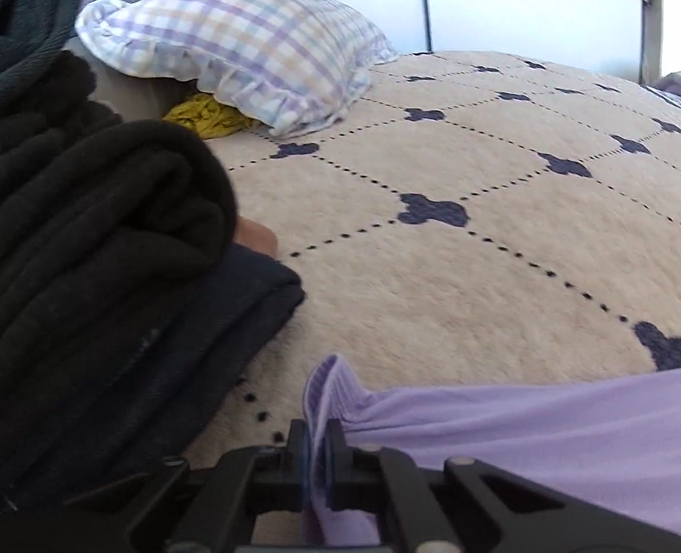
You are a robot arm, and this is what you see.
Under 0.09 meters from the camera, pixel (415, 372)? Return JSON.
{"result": false}

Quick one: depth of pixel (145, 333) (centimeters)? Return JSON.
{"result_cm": 12.4}

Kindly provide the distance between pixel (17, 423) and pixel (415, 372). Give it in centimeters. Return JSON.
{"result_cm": 18.0}

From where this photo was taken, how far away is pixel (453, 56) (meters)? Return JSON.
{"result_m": 1.000}

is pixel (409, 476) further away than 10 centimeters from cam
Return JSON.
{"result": false}

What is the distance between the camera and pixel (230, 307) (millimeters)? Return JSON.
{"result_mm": 179}

